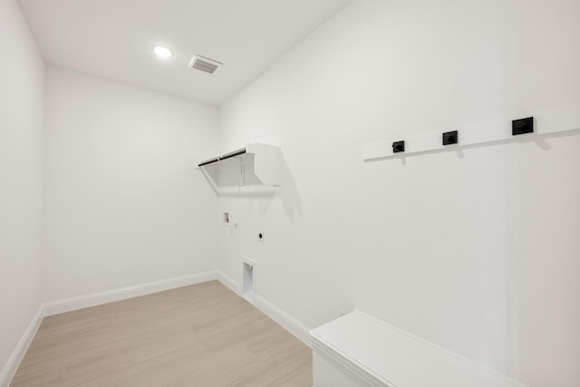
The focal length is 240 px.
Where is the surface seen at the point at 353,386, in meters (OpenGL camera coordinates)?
(0.33, -0.99, -1.25)

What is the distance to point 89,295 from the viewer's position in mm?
2838

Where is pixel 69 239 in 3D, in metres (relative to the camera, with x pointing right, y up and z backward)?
(-2.50, -0.52, -2.74)

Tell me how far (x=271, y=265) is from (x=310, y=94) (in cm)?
173

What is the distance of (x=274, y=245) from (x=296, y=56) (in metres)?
1.85

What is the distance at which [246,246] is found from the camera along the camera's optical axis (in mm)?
3020

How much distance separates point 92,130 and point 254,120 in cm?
192

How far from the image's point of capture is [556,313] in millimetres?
958

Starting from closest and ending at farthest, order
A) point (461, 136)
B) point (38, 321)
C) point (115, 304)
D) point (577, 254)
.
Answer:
1. point (577, 254)
2. point (461, 136)
3. point (38, 321)
4. point (115, 304)

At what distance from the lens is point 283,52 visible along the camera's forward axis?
94.1 inches

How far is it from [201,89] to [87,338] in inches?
117

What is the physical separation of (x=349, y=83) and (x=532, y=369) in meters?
1.81

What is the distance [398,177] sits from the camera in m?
1.48

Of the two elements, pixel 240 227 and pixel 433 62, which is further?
pixel 240 227

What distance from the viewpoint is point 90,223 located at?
286cm

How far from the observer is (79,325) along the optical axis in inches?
95.7

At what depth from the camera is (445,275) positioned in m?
1.27

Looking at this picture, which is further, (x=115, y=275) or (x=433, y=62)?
(x=115, y=275)

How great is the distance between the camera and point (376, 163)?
1.61m

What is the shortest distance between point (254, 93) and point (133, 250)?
251cm

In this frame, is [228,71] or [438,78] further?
[228,71]

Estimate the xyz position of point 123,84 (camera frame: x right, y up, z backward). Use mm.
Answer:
(-2108, 1378, -3074)

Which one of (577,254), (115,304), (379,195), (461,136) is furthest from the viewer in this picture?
(115,304)
